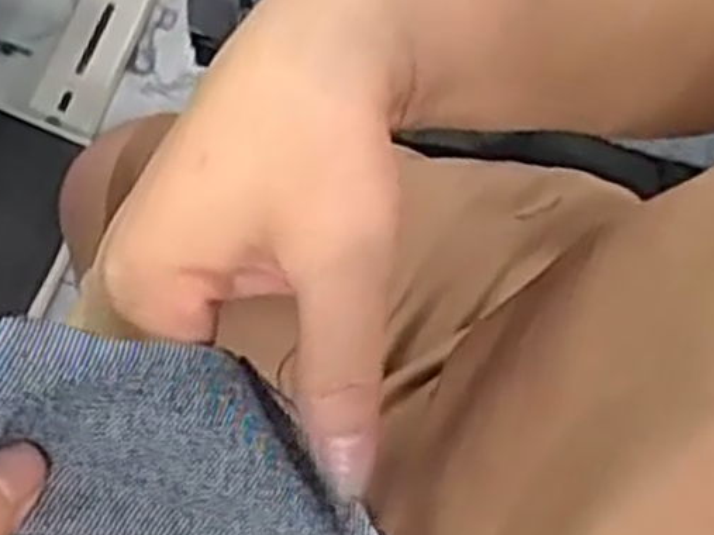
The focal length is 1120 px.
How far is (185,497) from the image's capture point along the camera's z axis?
255 millimetres

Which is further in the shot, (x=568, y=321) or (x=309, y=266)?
(x=568, y=321)

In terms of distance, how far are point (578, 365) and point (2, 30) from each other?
3.373 ft

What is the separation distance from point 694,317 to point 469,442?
0.080 meters

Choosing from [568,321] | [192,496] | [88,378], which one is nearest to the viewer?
[88,378]

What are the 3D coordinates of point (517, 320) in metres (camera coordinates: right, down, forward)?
(0.049, 0.017, 0.352)

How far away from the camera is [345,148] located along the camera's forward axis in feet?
0.827

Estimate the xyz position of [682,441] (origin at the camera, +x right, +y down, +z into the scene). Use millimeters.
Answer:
(70, 38, 249)

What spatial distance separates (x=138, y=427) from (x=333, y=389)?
46 mm

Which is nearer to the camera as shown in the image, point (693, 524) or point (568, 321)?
point (693, 524)

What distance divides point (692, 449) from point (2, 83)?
1037mm

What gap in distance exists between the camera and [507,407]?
32.1 cm

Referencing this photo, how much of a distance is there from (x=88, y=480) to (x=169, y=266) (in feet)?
0.174

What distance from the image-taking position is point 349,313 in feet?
0.816

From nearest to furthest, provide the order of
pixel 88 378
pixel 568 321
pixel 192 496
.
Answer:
pixel 88 378
pixel 192 496
pixel 568 321

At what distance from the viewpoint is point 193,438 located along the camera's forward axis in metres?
0.248

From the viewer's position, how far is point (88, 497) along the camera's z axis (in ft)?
0.822

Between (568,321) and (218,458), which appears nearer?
(218,458)

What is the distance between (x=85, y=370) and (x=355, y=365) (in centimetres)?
6.2

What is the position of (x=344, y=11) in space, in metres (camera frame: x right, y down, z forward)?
(-0.003, -0.059, 0.261)

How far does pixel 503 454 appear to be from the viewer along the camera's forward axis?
0.310 metres

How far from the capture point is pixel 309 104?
25.2 centimetres

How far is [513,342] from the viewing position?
0.341 m
